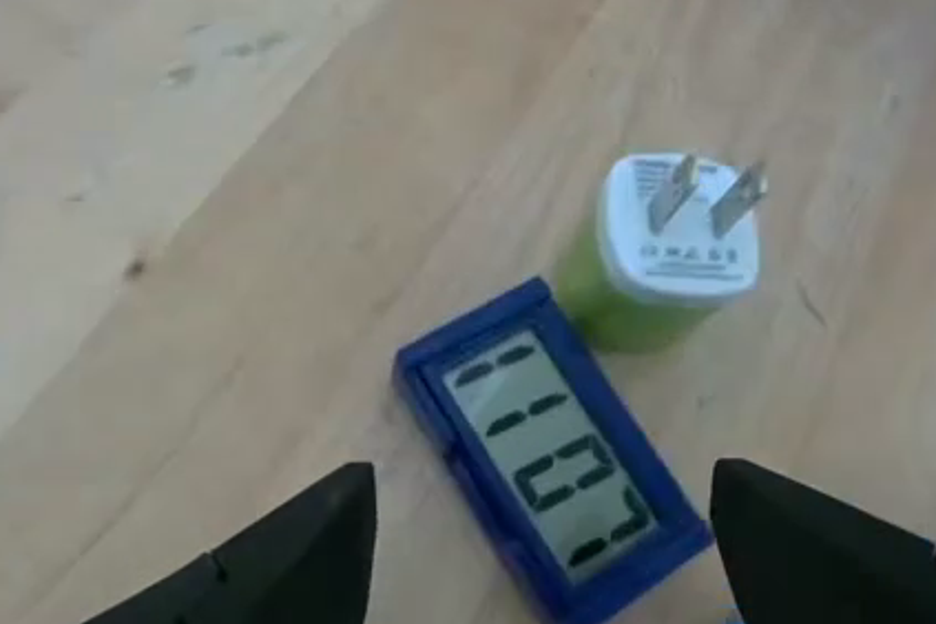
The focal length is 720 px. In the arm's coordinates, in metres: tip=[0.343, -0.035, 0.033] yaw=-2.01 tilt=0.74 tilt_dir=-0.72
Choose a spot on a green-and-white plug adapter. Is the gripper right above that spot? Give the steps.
Green-and-white plug adapter: pixel (669, 253)
Spot straight below the gripper: (499, 508)
Error right in the picture ≈ 0.025 m
Error up in the picture ≈ 0.043 m
Picture right, in the arm's axes = (cos(yaw), sin(yaw)) = (cos(-2.01), sin(-2.01)) = (-0.425, -0.905)
Picture up, in the arm's axes = (-sin(yaw), cos(yaw)) = (0.905, -0.425)
Move = error right · picture right + error up · picture up = 0.025 · (-0.425, -0.905) + 0.043 · (0.905, -0.425) = (0.028, -0.041) m
New position = tip + move = (0.343, -0.035) + (0.028, -0.041) = (0.371, -0.076) m
Distance to move = √(0.028² + (-0.041)²) = 0.050 m
Lined up (within 0.02 m)? 0.050 ≥ 0.02, so no
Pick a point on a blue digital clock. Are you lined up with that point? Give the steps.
Blue digital clock: pixel (552, 456)
Spot straight below the gripper: (499, 508)
Error right in the picture ≈ 0.010 m
Error up in the picture ≈ 0.010 m
Picture right, in the arm's axes = (cos(yaw), sin(yaw)) = (cos(-2.01), sin(-2.01)) = (-0.425, -0.905)
Picture up, in the arm's axes = (-sin(yaw), cos(yaw)) = (0.905, -0.425)
Move = error right · picture right + error up · picture up = 0.010 · (-0.425, -0.905) + 0.010 · (0.905, -0.425) = (0.005, -0.013) m
New position = tip + move = (0.343, -0.035) + (0.005, -0.013) = (0.348, -0.048) m
Distance to move = √(0.005² + (-0.013)²) = 0.014 m
Lined up (within 0.02 m)? 0.014 < 0.02, so yes
